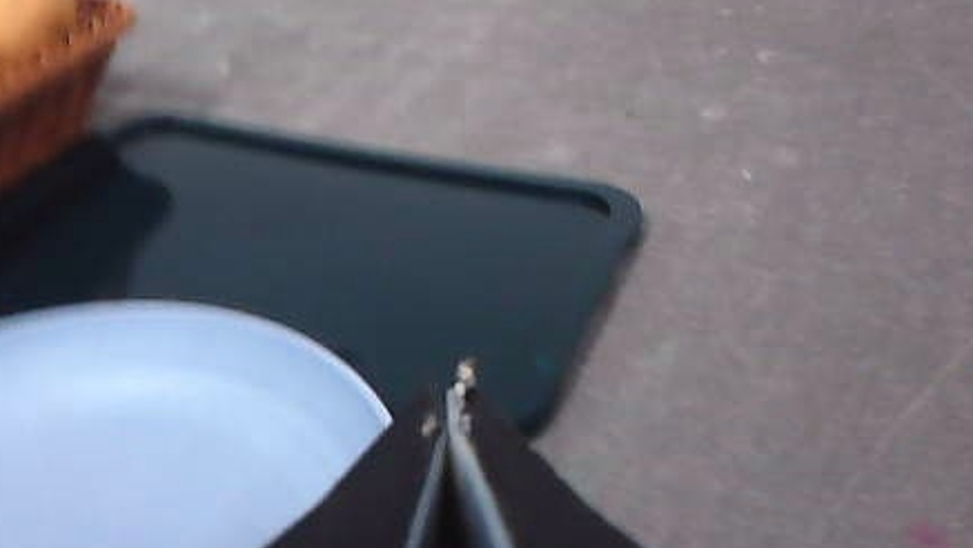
Tell me the sideways offset of the dark tray at pixel (321, 248) relative to the end effector. Give it in centimeters. -> left 4.9 centimeters
The blue plate at pixel (10, 468) — left of the gripper or not? -> yes
From the tips of the fingers, how far forward along the approach axis is the dark tray at pixel (321, 248) in centimeters? -> 25.0 centimeters
